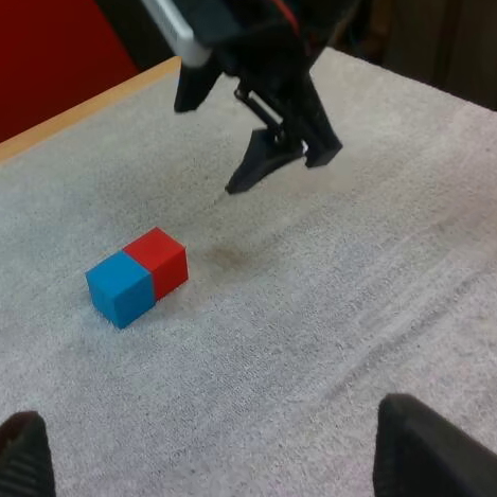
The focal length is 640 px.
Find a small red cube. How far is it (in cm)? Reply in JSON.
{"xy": [155, 250], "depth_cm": 51.7}
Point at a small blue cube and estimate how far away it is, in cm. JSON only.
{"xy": [121, 285], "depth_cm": 49.4}
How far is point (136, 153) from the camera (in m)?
0.681
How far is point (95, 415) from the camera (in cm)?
46.1
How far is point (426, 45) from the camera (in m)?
1.702
